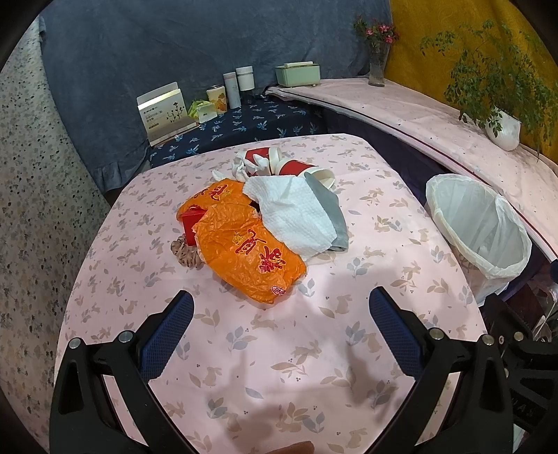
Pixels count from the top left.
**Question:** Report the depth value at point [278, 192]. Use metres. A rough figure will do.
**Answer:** 0.25 metres

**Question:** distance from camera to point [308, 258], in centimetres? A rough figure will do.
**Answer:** 27 centimetres

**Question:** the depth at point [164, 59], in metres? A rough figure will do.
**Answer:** 0.62 metres

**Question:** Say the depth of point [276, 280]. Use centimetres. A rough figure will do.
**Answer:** 22 centimetres

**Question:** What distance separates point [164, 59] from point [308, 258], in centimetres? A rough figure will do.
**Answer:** 101 centimetres

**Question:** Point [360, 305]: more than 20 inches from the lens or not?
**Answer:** no

